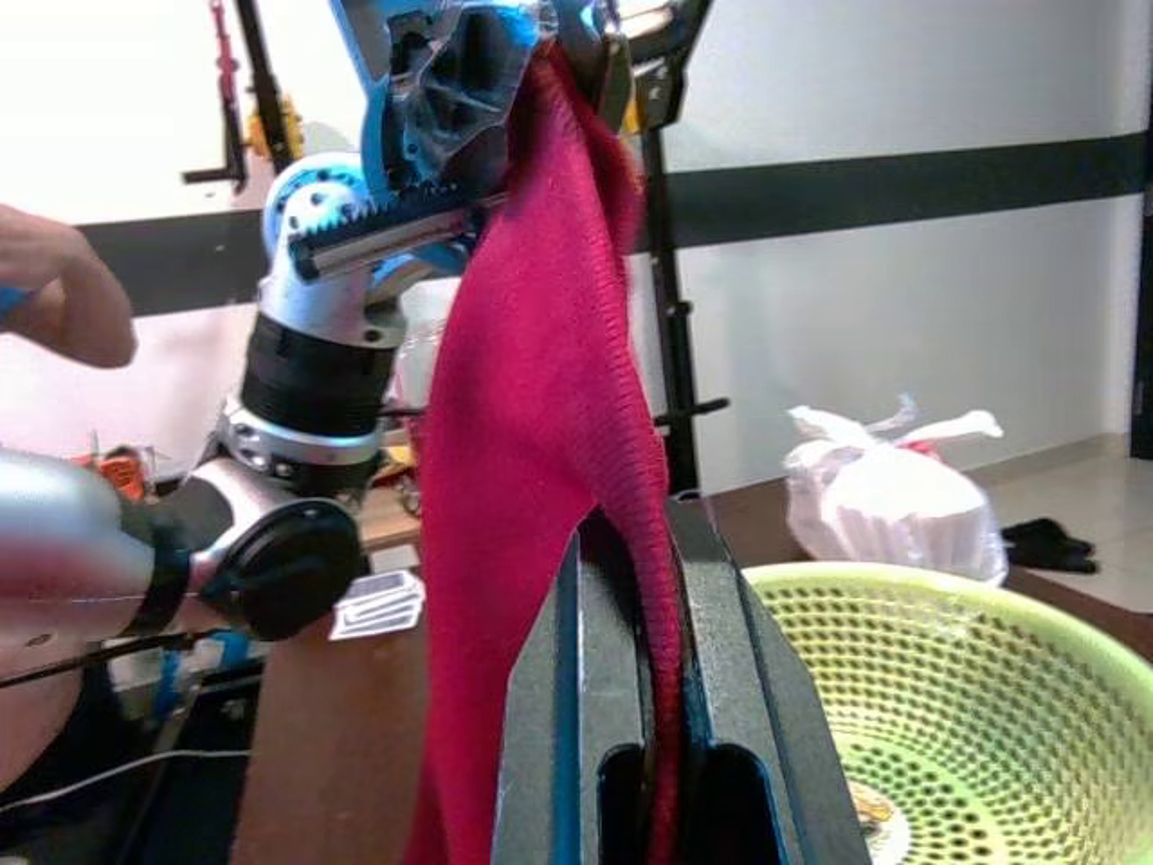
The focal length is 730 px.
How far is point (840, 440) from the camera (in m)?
0.678
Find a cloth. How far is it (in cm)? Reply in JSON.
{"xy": [537, 427], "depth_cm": 10.9}
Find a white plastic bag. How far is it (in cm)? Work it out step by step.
Location: (871, 500)
Endpoints: (787, 470), (987, 497)
Apparent span = √((987 − 787)² + (497 − 470)²) = 202 px
Real span ≈ 17.9 cm
Distance = focal length × real span ÷ apparent span = 730 × 17.9 ÷ 202 = 64.7 cm
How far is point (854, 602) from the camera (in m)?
0.521
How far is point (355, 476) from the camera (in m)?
0.320
